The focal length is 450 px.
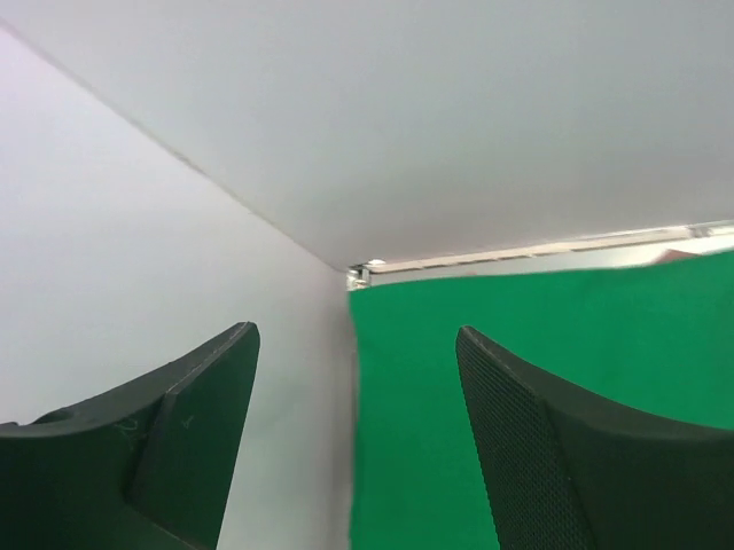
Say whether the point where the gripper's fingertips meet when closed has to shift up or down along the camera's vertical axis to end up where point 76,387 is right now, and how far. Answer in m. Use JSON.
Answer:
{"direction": "down", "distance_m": 0.023}

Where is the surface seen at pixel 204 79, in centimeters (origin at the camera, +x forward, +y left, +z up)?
(18.5, 6.3, 8.2)

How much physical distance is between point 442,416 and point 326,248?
0.150 m

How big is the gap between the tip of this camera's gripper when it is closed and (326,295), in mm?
216

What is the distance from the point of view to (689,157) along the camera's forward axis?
227 millimetres

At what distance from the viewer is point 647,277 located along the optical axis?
0.895 feet

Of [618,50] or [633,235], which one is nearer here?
[618,50]

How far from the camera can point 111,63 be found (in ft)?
0.577

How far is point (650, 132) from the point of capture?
210 millimetres

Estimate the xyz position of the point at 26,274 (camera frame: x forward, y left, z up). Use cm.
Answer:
(15.6, 11.6, 0.2)

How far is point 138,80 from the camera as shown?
0.185 metres

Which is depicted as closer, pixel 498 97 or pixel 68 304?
pixel 68 304

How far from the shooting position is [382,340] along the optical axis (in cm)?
33.4

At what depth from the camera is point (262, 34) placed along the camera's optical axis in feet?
0.535

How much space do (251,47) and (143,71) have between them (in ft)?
0.157

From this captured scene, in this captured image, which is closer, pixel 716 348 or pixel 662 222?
pixel 716 348

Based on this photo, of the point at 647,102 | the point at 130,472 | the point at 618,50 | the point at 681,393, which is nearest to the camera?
the point at 130,472

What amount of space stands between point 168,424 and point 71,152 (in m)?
0.145

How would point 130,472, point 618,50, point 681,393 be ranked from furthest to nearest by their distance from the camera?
point 681,393 > point 618,50 > point 130,472

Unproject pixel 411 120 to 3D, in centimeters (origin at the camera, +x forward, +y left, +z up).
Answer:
(20.9, -2.5, 7.4)

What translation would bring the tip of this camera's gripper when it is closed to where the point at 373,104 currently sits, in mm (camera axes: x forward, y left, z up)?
(50, -8, 95)

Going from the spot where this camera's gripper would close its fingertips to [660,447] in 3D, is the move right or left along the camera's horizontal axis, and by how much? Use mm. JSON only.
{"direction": "right", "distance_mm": 34}

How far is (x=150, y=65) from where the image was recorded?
6.99 inches

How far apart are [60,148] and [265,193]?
0.115 m

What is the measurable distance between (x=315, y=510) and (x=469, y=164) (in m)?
0.249

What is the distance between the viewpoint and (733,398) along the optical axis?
0.764 feet

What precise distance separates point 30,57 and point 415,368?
0.864 feet
